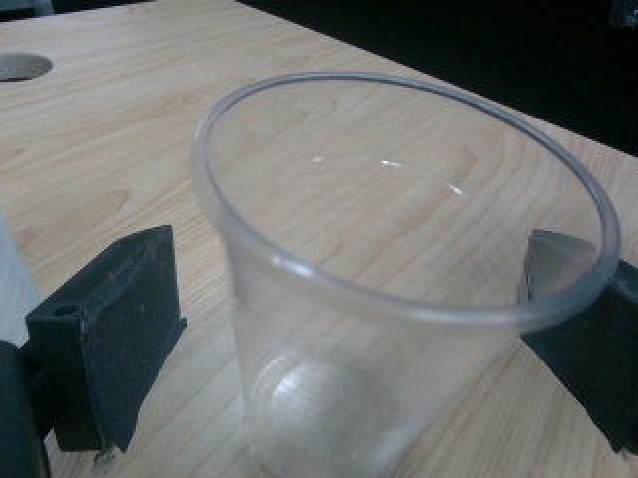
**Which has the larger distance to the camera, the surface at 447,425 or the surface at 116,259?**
surface at 447,425

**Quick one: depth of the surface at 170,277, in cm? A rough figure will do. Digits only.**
10

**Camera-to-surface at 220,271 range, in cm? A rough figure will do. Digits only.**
17

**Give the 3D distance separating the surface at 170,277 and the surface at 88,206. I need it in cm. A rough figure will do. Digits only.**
12

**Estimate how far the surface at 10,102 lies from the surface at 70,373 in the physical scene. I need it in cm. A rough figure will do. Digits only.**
26

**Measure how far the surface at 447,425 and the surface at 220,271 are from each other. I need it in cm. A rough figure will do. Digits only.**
10

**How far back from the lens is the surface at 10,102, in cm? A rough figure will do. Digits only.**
25

